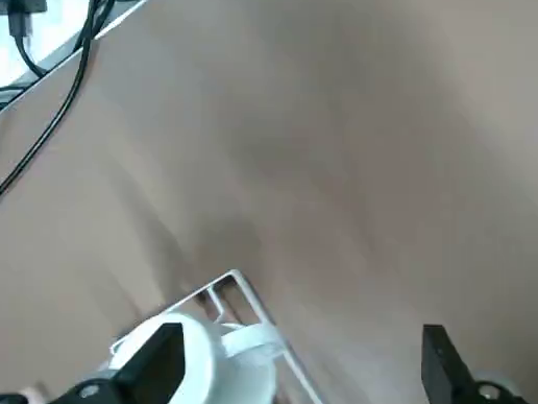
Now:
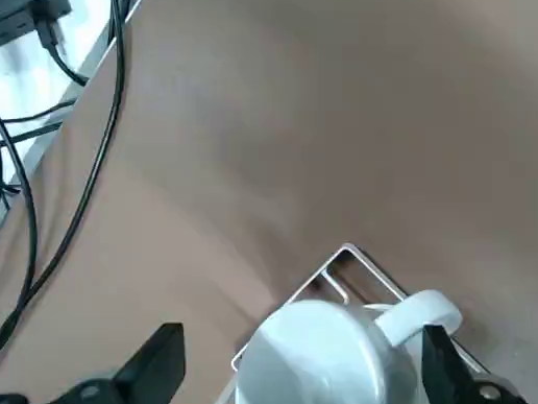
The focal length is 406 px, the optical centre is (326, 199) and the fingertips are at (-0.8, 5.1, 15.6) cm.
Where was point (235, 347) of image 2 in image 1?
[117, 334]
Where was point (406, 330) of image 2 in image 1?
[243, 347]
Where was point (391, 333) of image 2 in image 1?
[229, 348]
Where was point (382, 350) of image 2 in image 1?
[219, 358]
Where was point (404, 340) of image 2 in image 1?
[238, 353]
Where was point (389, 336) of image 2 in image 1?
[228, 349]
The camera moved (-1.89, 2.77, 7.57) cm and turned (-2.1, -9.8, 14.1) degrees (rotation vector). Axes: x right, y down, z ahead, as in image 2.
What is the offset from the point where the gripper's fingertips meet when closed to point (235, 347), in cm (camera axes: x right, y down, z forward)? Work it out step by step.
Match in image 1: (117, 334)
Lens distortion: small
Corrected for the turn = (117, 334) rotated by (2.1, 9.8, -14.1) degrees = (233, 345)
Shift in x = 233 - 235 = -2 px, too small to triangulate
Estimated depth: about 31.4 cm
Right of the camera: about -7.2 cm
Down from the camera: about 11.5 cm
From the fingertips = (right, down, depth) - fingertips = (-7.2, 11.5, 31.4) - (-0.8, 5.1, 15.6) = (-6.4, 6.4, 15.8) cm
Between the fingers? no
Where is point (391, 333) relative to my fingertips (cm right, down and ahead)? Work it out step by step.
Match in image 1: (229, 348)
Lens distortion: small
Corrected for the turn = (229, 348) rotated by (2.1, 9.8, -14.1) degrees = (336, 339)
Shift in x = 336 - 391 = -55 px
Pixels from centre = 336 - 326 = 10 px
Depth = (focal length * move right - pixels from centre * move ahead) / shift = (406 * (-1.89) - 10 * 7.57) / (-55) = (-767.34 - 75.7) / (-55) = -843.04 / (-55) = 15.3 cm
Right of the camera = (x - centre x) * depth / focal length = (391 - 326) * 15.3 / 406 = 2.4 cm
Down from the camera = (y - centre y) * depth / focal length = (333 - 199) * 15.3 / 406 = 5.0 cm
From the fingertips = (right, down, depth) - fingertips = (2.4, 5.0, 15.3) - (-0.8, 5.1, 15.6) = (3.2, -0.1, -0.3) cm
Between the fingers? maybe
